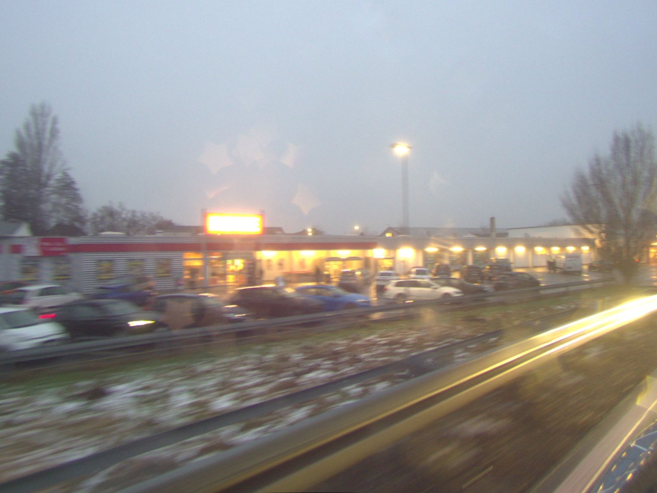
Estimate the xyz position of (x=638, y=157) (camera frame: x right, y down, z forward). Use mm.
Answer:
(12551, -3478, 16918)

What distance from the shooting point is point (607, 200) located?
17629 millimetres

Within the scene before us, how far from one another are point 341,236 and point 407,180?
2518 cm

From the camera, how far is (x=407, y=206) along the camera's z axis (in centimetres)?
2077

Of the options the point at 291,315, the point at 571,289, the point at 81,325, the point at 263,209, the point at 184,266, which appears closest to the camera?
the point at 81,325

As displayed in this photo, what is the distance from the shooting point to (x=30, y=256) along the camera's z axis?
106 ft

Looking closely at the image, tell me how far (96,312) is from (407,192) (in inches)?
579

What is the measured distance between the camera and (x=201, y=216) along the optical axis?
36.6m

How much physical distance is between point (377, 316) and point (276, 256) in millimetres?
26530

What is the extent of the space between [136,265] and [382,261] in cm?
2898

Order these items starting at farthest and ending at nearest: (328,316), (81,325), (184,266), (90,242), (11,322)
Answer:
1. (184,266)
2. (90,242)
3. (328,316)
4. (81,325)
5. (11,322)

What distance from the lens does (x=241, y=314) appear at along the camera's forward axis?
51.2ft

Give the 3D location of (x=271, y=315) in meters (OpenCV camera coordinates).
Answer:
(-2.50, 2.91, 17.74)

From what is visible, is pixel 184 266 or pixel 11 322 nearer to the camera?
pixel 11 322

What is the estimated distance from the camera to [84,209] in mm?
59154

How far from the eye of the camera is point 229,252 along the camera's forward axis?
3899 centimetres

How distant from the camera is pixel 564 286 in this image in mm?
29305

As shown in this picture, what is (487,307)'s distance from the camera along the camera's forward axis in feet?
74.8

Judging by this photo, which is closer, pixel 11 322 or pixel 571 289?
pixel 11 322

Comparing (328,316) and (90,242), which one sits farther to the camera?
(90,242)

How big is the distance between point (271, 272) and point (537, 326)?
30669 mm

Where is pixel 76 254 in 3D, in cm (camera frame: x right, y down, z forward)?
(-2150, 67, 3409)

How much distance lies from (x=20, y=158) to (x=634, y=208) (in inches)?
3109
